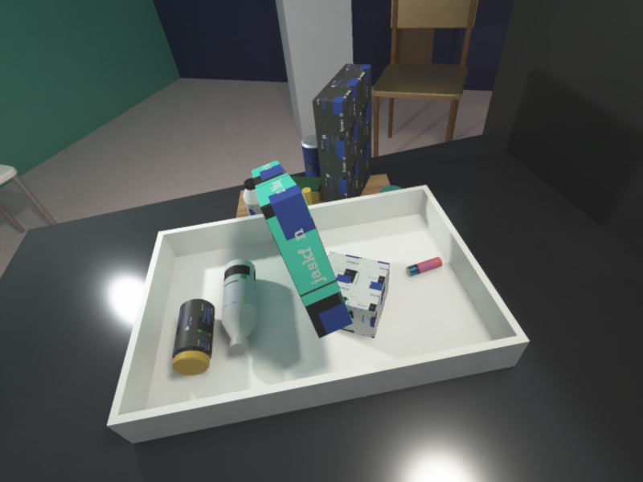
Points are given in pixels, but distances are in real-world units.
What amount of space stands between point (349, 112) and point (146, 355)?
1.892 feet

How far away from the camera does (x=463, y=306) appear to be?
2.102ft

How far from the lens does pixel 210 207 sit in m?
0.936

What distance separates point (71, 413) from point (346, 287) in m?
0.491

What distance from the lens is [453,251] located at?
0.682m

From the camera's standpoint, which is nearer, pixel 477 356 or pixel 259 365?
pixel 477 356

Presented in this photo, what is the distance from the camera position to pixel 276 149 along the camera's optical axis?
7.785 ft

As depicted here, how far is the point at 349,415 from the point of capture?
528 millimetres

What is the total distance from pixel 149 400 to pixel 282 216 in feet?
1.322

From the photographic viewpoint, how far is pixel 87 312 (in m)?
0.718

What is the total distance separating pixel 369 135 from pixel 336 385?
60.5 cm

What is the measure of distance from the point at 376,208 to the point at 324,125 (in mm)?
223

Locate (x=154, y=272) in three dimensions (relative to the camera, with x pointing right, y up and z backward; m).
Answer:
(-0.323, -0.062, -0.682)

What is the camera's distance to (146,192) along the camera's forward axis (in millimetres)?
2151

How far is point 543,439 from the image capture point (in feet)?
1.581

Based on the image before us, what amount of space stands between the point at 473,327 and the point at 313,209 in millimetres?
392

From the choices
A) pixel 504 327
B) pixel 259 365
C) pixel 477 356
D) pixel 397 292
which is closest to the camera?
pixel 477 356

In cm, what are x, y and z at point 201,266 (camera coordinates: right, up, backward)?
(-26.6, -5.6, -77.9)

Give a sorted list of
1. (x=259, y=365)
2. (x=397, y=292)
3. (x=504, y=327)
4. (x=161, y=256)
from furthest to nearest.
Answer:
1. (x=161, y=256)
2. (x=397, y=292)
3. (x=259, y=365)
4. (x=504, y=327)

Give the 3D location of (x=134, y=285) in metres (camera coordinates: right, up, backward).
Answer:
(-0.404, -0.096, -0.760)

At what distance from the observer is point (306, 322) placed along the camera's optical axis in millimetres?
648

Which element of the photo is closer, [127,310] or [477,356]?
[477,356]
